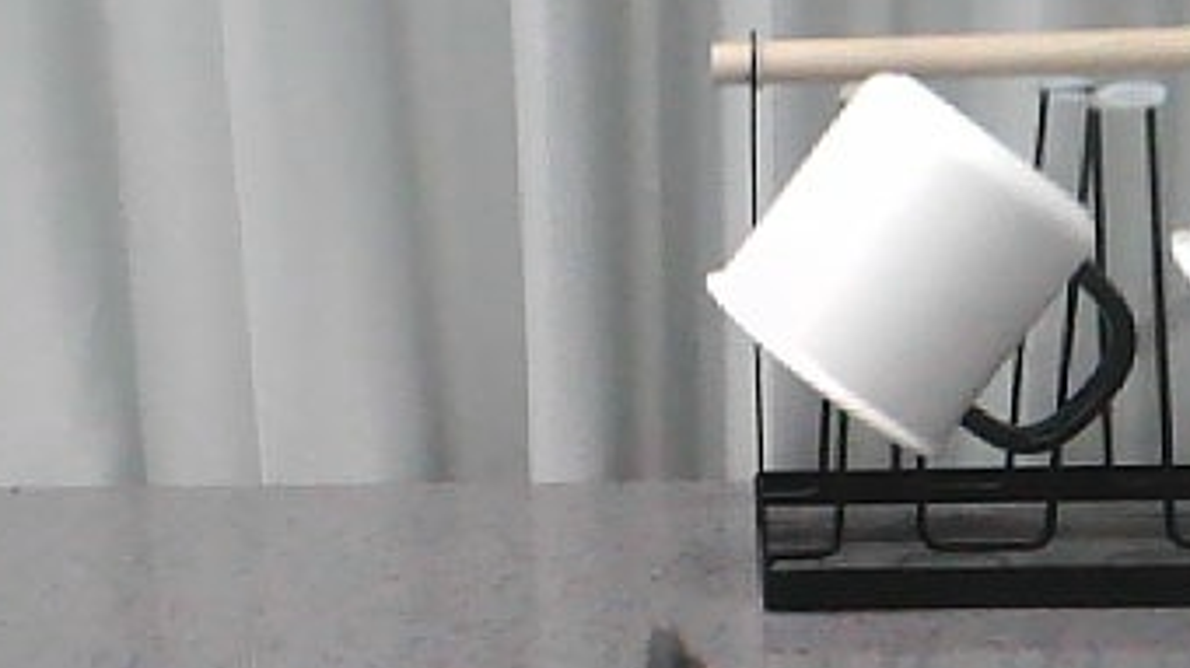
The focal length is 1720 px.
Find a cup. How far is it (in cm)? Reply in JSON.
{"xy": [915, 246], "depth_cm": 50.9}
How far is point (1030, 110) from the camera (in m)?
0.622
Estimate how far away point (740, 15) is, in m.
0.687
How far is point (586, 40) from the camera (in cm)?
69.2
